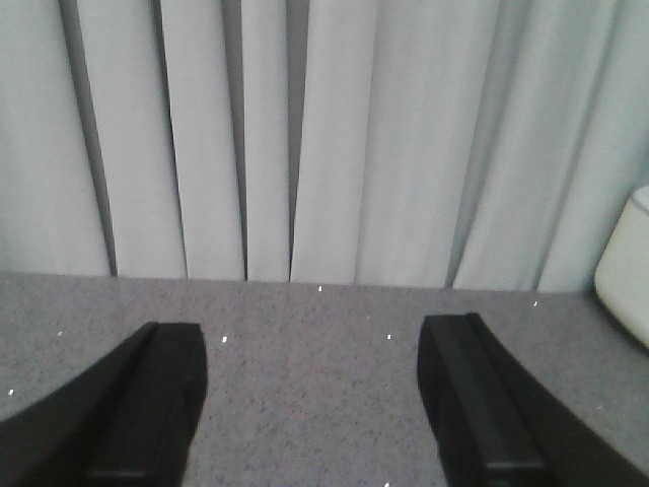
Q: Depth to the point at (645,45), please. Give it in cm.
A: around 57.9 centimetres
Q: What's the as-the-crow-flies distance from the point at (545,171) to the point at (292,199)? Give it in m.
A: around 0.334 metres
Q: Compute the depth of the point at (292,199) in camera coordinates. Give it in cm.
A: around 65.8 centimetres
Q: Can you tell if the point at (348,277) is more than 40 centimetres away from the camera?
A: yes
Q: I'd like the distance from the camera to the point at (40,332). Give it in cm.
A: around 59.5 centimetres
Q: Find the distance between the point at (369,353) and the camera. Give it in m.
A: around 0.597 metres
